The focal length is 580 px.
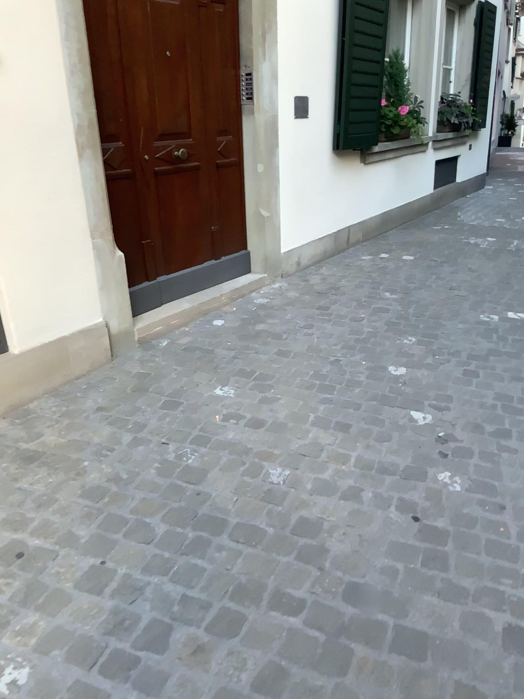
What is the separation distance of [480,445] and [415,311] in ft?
5.11

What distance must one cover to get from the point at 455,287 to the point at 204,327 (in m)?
1.93

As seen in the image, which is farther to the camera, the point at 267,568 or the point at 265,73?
the point at 265,73

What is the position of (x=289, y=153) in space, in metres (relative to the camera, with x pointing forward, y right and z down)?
(4.23, 0.21, -1.38)

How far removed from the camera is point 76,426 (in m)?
2.47

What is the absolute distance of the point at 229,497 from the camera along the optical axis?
203cm

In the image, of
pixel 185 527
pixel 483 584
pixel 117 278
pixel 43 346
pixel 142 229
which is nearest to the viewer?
pixel 483 584

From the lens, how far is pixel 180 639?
1.49 metres

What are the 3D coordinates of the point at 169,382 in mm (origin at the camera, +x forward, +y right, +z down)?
(2830, -448, 198)

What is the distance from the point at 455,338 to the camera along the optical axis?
3.35 m

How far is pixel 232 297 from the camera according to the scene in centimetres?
396

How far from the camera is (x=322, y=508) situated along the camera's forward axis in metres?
1.98

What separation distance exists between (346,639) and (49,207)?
2134 mm

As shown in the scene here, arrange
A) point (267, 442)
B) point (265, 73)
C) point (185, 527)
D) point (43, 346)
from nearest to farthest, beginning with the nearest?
point (185, 527) < point (267, 442) < point (43, 346) < point (265, 73)

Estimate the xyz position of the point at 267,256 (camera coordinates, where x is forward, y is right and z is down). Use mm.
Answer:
(4254, 48, -625)

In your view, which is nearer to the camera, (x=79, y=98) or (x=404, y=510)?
(x=404, y=510)

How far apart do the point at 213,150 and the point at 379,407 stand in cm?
213

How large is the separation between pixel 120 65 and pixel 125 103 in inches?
7.4

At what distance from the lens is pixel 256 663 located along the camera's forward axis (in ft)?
4.69

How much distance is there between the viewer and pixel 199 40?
351 cm

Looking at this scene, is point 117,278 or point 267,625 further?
point 117,278

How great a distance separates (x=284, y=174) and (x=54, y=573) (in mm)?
3231

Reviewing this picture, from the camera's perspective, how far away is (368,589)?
1642 mm
